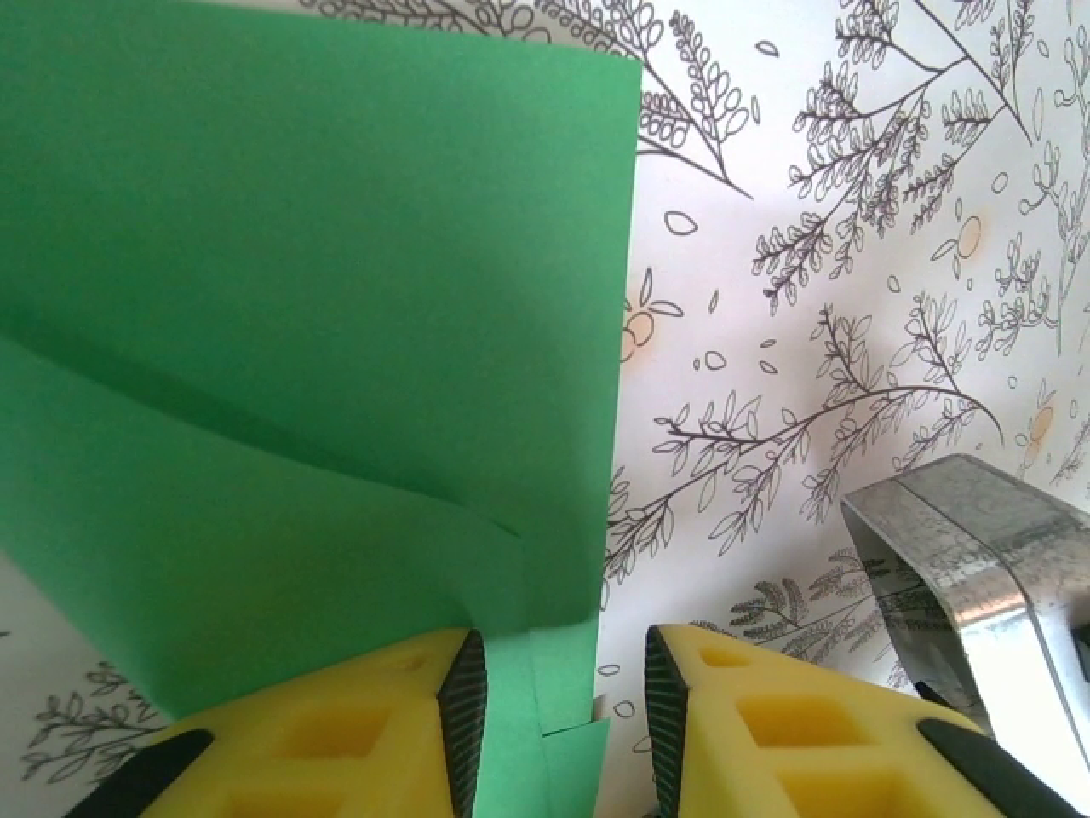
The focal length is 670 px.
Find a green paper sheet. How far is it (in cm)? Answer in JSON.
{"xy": [353, 230], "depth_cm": 6.6}
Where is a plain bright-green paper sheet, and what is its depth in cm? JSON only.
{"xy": [312, 254], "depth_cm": 6.5}
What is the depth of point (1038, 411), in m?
0.195
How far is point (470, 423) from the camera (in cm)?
8.1
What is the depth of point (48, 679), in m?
0.064
